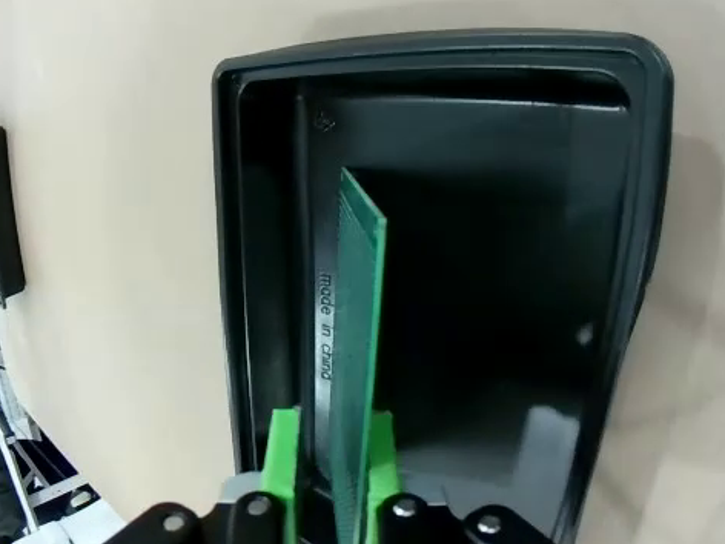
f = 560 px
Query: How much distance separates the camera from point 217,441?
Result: 0.289m from the camera.
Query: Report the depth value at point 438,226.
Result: 0.165m or so.
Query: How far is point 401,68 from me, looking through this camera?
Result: Approximately 0.132m.
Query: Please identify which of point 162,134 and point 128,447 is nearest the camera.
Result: It looks like point 162,134 is nearer.
